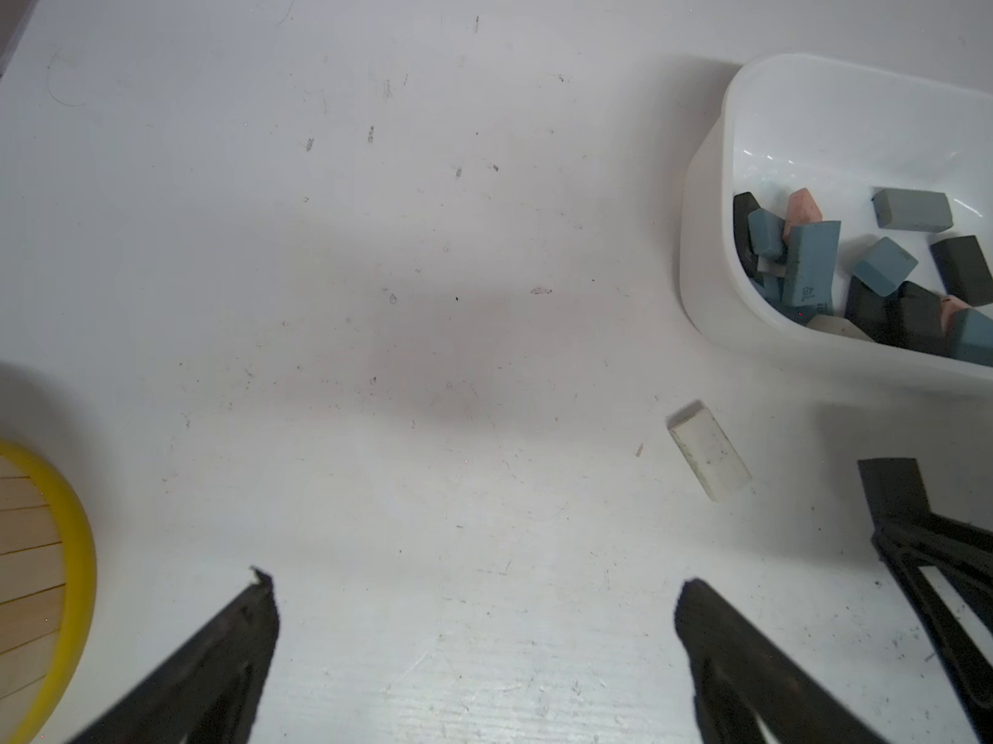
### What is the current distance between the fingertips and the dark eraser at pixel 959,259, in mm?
384

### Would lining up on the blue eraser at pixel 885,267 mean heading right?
yes

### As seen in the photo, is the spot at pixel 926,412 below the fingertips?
no

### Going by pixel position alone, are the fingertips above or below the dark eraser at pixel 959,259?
below

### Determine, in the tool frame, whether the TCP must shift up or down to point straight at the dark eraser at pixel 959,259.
up

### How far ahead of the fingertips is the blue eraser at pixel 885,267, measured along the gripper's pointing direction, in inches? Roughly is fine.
8

